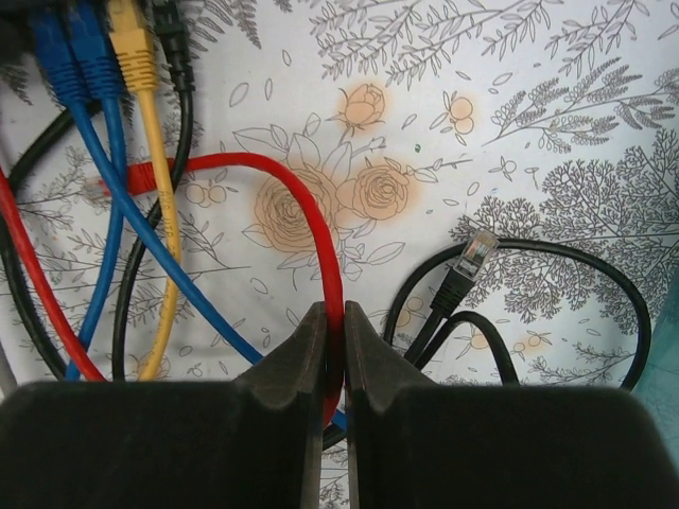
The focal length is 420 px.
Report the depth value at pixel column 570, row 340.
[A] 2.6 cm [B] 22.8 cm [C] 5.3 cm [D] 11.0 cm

[B]

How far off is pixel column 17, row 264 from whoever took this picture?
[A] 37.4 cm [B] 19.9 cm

[B]

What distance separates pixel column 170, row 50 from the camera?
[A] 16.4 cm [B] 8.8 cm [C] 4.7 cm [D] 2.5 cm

[A]

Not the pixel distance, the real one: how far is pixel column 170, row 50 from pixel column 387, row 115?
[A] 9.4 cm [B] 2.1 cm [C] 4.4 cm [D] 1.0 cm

[A]

